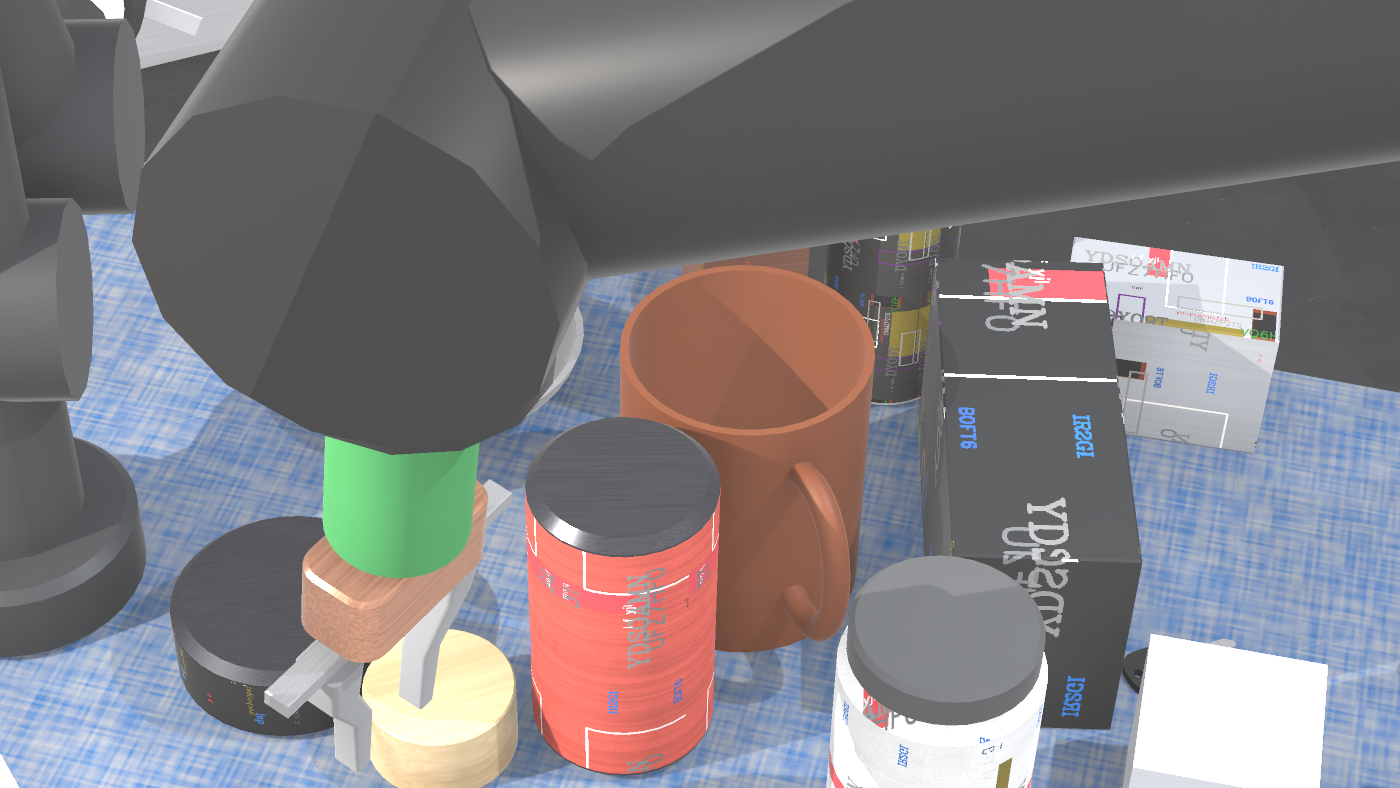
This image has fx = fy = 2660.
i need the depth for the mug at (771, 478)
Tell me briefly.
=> Estimated at 94.1 centimetres.
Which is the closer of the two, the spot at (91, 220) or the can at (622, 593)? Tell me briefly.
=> The can at (622, 593) is closer.
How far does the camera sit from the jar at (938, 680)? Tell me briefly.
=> 83.1 centimetres, roughly.
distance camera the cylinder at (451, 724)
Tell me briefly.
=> 93.6 centimetres or so.
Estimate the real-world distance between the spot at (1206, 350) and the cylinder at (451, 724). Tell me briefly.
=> approx 33.9 centimetres
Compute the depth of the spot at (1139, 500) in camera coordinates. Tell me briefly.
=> The spot at (1139, 500) sits about 106.6 centimetres away.
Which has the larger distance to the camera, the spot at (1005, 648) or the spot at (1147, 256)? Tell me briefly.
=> The spot at (1147, 256) is further.
